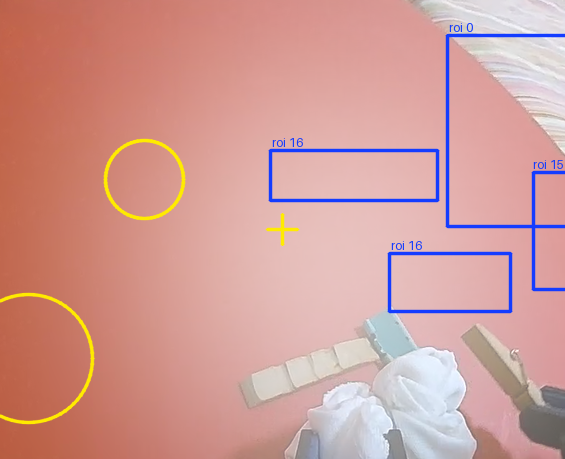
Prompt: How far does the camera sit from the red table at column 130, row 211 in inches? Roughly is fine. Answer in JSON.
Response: {"result_in": 8}

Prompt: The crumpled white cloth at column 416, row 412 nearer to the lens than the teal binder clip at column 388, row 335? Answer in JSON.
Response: {"result": true}

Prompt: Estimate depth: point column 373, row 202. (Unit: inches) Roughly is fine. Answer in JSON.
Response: {"result_in": 10}

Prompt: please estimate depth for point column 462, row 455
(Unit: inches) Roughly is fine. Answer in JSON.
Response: {"result_in": 4}

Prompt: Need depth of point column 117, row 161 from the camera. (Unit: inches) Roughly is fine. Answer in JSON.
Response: {"result_in": 9}

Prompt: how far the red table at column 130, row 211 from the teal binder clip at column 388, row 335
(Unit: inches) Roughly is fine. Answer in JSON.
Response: {"result_in": 5}

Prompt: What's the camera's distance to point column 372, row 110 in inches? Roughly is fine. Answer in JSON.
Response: {"result_in": 12}

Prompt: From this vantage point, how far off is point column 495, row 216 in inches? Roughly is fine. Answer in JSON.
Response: {"result_in": 10}

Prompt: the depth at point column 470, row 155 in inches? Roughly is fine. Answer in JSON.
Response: {"result_in": 12}

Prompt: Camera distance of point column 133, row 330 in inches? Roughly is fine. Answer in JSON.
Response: {"result_in": 7}

